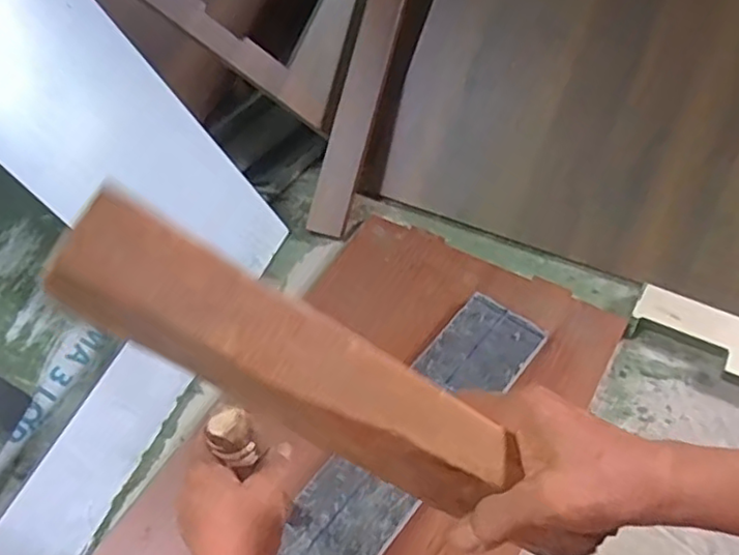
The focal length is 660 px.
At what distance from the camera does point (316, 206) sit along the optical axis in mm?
898

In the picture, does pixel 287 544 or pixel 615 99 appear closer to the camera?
pixel 287 544

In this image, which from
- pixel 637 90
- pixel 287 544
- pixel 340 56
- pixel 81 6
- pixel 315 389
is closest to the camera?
pixel 315 389

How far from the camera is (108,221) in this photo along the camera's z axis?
10.25 inches

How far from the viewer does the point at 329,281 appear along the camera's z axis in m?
0.844

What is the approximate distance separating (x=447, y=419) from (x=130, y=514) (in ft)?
1.484

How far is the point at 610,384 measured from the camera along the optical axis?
0.733 m

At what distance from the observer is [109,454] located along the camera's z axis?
675mm

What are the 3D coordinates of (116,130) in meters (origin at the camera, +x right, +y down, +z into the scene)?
(-0.279, -0.161, 0.726)

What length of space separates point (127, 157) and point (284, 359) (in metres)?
0.528

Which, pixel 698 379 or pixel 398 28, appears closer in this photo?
pixel 698 379

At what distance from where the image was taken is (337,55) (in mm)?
934

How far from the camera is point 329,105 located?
2.960ft

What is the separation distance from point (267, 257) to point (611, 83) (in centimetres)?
49.7

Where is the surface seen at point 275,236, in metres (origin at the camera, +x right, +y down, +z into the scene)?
(-0.123, -0.054, 0.864)

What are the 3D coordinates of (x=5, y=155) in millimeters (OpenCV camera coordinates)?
(-347, -116, 629)

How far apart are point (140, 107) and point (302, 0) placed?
1.158 ft

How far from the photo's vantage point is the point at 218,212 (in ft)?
2.638

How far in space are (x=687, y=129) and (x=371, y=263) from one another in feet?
1.423

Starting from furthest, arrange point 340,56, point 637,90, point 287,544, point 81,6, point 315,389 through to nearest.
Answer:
point 340,56 > point 637,90 > point 81,6 > point 287,544 > point 315,389

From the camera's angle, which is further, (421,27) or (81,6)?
(421,27)

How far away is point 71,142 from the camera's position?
68.6cm

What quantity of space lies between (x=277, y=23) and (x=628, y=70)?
49.4cm
